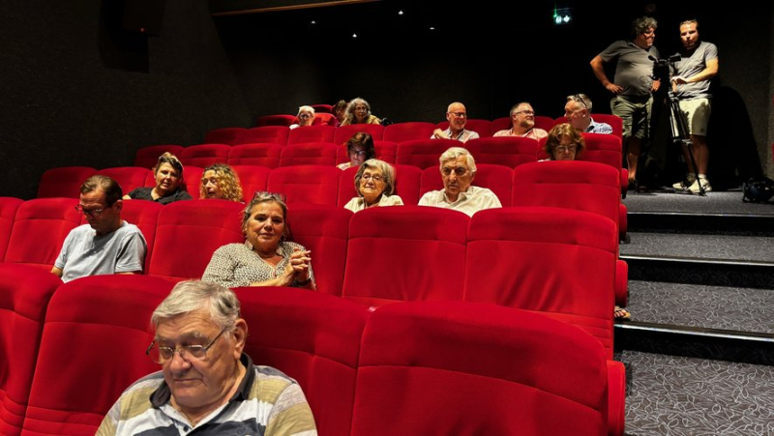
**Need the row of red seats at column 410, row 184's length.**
About 12.9 feet

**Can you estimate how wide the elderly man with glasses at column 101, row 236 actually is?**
About 1.4 feet

